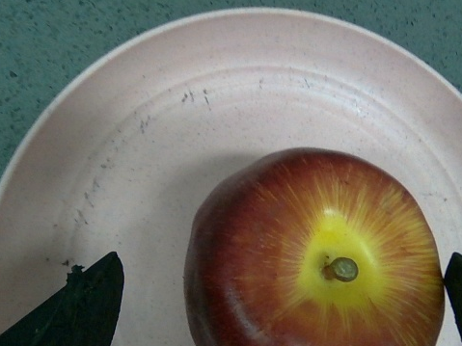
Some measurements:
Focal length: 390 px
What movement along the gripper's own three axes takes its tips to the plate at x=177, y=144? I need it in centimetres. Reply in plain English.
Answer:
The TCP reaches the plate after a tool-frame translation of 3.8 cm left, 0.3 cm up and 7.6 cm forward.
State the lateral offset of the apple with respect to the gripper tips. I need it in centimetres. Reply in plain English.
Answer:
Compared with the fingertips, the apple sits off to the side by 0.7 cm right.
